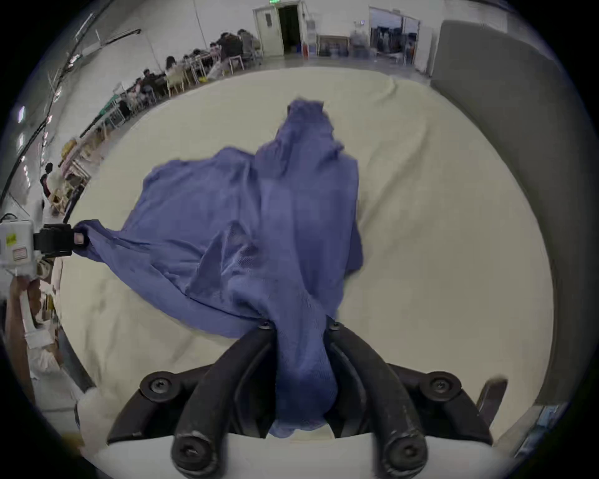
How far is it from the spot at 378,186 over to the spot at 376,169?
1. 0.061 m
2. 0.035 m
Answer: 2
Camera distance of the spot at 378,186?
1. 0.111 m
2. 0.223 m
Answer: 2
Which one is closer to the lens, the spot at 351,128 or the spot at 376,169, in this image?
1. the spot at 376,169
2. the spot at 351,128
Answer: 1
What's the length of the vector from the spot at 448,281 to the spot at 454,258?
1. 0.013 m
2. 0.021 m
3. 0.008 m
4. 0.034 m
Answer: 4
What depth does the camera see the spot at 402,206 at?
1. 0.843 m
2. 0.207 m
3. 0.417 m
4. 0.102 m
Answer: 2
Between the spot at 351,128 and the spot at 402,206, how far is it?
1. 0.194 m
2. 0.388 m
Answer: 1
